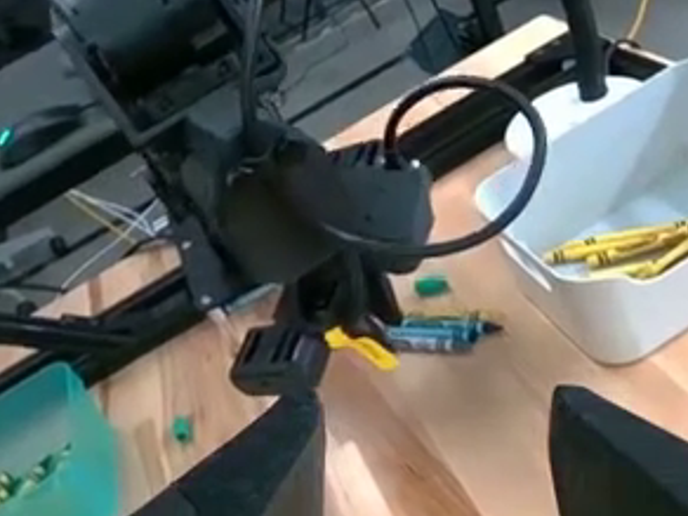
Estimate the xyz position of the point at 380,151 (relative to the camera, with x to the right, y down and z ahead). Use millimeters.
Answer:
(23, -64, 466)

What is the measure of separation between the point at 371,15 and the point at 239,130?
335.1 centimetres

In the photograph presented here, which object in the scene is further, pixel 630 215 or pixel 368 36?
pixel 368 36

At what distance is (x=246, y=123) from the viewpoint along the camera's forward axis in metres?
0.332

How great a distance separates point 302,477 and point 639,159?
1.685 feet

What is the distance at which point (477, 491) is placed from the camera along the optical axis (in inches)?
16.77

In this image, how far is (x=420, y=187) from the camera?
16.19 inches

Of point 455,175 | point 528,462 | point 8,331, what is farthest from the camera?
point 455,175

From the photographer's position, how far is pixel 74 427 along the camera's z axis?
21.12 inches

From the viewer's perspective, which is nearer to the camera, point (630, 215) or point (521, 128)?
point (630, 215)

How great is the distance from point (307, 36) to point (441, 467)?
3.397 m

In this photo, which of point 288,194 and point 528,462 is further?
point 528,462

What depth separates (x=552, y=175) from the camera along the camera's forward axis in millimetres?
518

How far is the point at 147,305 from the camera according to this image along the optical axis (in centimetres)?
70.6

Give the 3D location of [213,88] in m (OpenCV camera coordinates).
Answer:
(-0.061, -0.079, 0.364)

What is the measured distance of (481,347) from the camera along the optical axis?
50.9cm

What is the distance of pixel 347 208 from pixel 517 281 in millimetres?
216

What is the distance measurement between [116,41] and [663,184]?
1.276ft

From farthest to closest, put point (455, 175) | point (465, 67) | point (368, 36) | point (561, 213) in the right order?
point (368, 36), point (465, 67), point (455, 175), point (561, 213)

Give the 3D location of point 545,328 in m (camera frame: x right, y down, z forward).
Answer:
(0.133, 0.047, 0.498)

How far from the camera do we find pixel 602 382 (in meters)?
0.446

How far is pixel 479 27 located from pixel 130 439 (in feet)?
8.082

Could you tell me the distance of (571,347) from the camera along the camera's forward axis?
1.562ft
